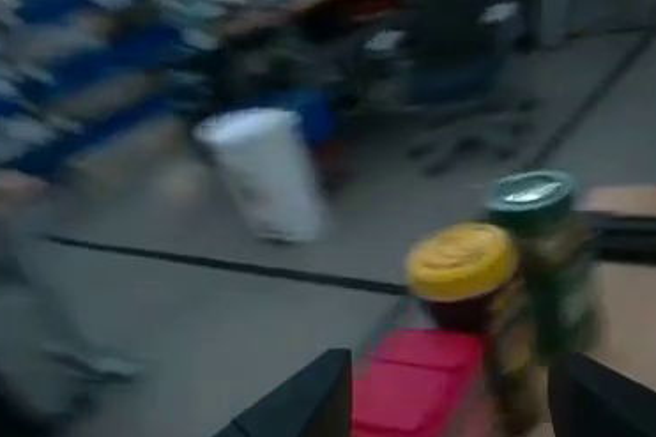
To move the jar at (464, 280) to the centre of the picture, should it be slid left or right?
left
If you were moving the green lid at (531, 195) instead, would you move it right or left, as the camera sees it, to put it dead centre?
left
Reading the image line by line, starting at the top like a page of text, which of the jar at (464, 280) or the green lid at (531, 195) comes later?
the jar
